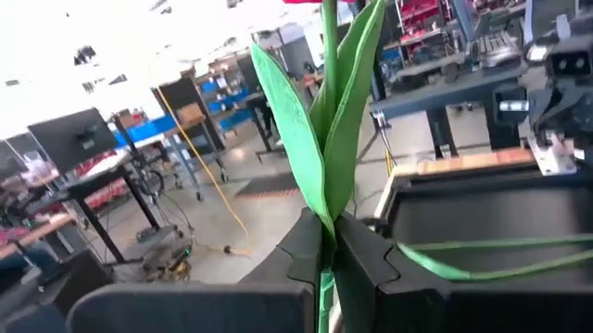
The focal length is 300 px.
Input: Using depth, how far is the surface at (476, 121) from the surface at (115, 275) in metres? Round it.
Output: 3.7 m.
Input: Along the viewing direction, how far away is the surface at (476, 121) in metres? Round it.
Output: 3.0 m.
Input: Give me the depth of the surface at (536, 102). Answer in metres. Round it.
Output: 0.4 m.
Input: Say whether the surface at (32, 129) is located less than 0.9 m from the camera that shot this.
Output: Nope.
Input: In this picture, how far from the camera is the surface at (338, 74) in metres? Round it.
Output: 0.1 m.
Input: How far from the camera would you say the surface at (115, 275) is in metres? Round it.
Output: 2.7 m.
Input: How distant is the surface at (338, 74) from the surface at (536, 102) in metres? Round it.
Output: 0.5 m.
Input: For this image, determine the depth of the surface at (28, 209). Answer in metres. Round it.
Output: 2.2 m.
